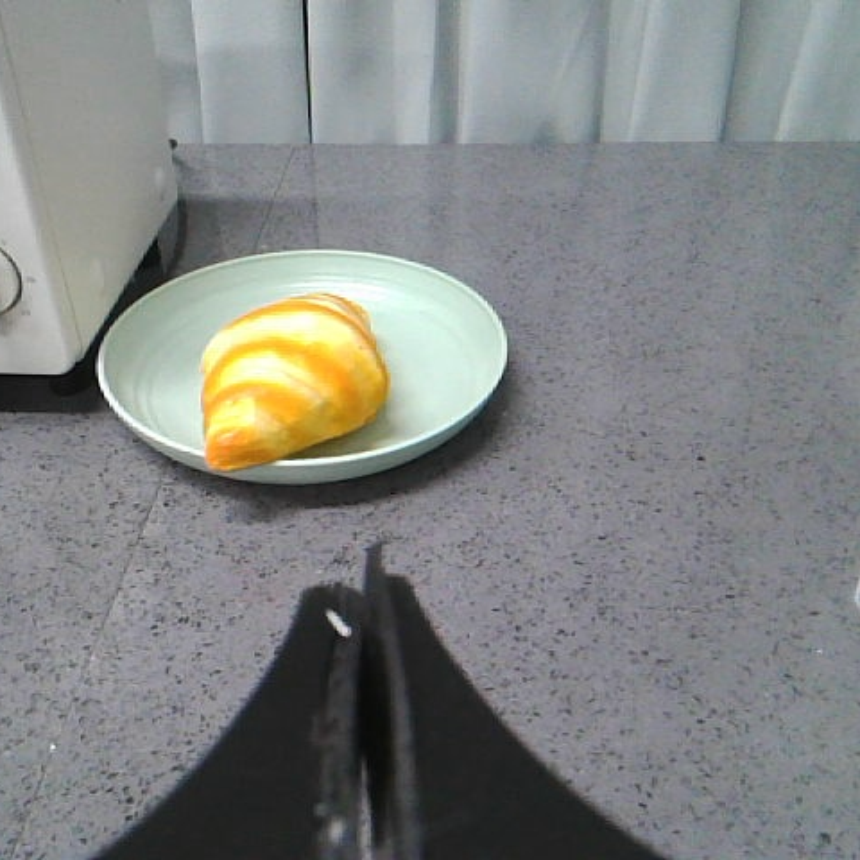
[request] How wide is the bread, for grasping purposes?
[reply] Approximately 7.8 cm.
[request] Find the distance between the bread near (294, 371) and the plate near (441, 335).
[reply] 12.7 cm or so.
